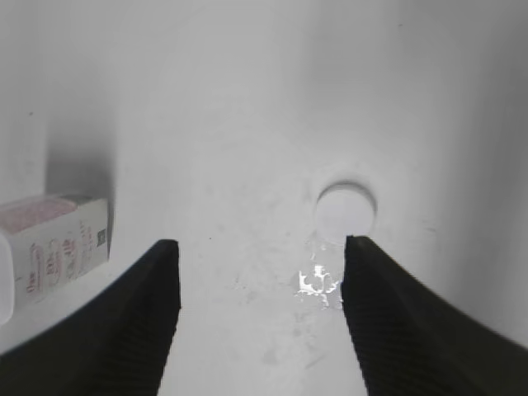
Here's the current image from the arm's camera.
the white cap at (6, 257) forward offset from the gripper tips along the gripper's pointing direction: 8.9 cm.
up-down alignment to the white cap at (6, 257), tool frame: Down 5.5 cm.
